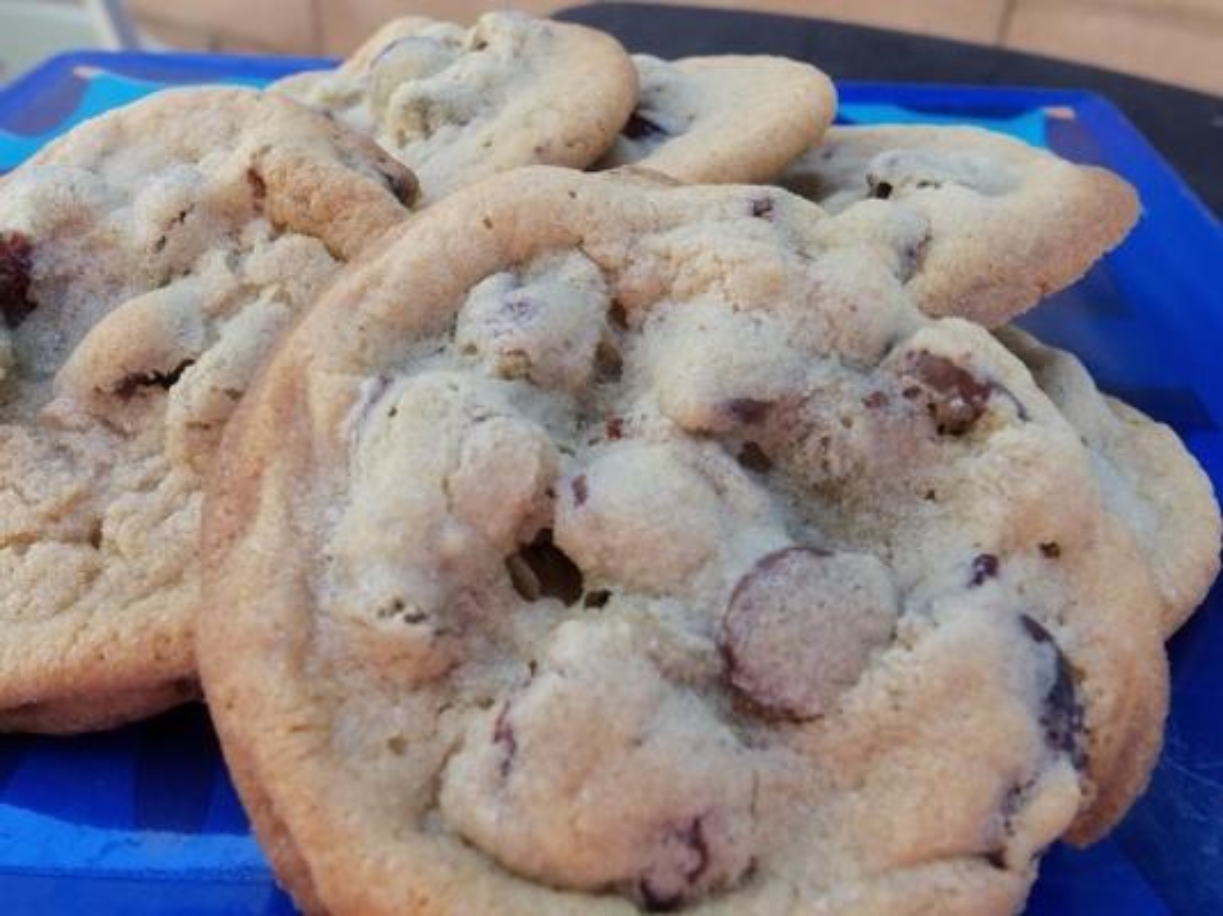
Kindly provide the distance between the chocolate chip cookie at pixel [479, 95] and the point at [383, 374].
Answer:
3.8 inches
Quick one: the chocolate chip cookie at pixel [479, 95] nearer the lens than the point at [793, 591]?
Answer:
No
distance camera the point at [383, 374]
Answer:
11.4 inches
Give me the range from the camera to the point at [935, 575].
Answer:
10.9 inches
